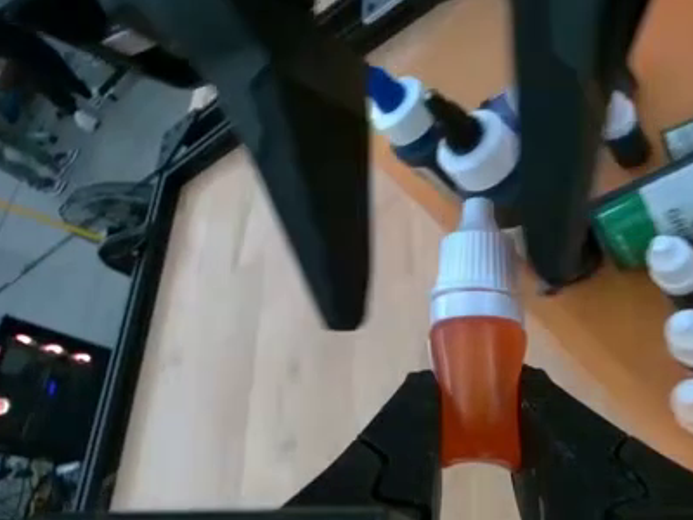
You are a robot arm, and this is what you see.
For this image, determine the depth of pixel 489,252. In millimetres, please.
107

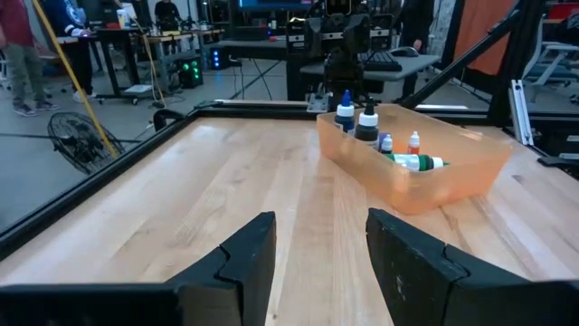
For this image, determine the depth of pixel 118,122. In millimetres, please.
3322

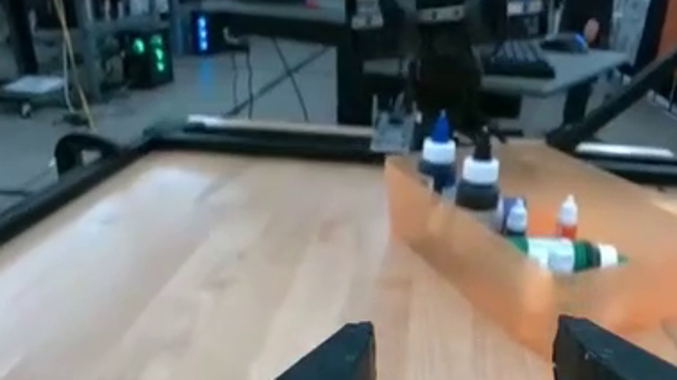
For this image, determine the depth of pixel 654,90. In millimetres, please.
651

